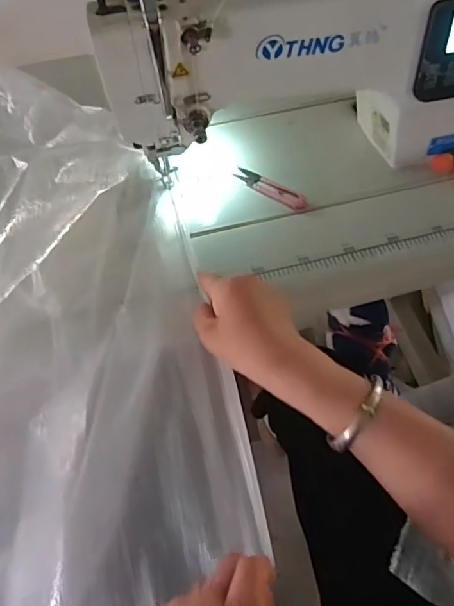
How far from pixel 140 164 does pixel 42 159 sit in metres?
0.131

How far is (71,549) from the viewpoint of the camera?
15.81 inches

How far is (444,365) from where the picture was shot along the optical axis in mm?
1115

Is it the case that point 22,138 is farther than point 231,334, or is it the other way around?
point 22,138

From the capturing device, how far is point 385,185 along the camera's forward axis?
58.2 centimetres

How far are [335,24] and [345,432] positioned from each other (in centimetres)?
34.3

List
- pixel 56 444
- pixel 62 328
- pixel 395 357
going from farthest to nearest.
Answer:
1. pixel 395 357
2. pixel 62 328
3. pixel 56 444

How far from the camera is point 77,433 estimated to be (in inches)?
16.69

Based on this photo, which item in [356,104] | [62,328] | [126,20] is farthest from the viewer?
[356,104]

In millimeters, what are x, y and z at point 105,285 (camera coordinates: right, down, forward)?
(-127, -24, 514)

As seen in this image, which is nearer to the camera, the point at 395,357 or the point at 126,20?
the point at 126,20

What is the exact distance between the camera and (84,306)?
1.623ft

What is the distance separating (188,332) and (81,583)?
0.201 metres

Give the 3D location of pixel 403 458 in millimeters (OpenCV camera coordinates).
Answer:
(126, 105, 380)

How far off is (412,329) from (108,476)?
0.904m

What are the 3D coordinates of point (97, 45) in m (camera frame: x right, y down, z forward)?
(-0.109, -0.218, 0.378)

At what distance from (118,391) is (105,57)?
11.22 inches

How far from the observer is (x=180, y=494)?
0.410m

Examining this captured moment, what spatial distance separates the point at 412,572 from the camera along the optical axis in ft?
1.600

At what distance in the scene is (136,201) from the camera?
564 mm

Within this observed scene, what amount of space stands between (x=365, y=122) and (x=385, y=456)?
0.398 metres

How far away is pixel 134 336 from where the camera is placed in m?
0.461
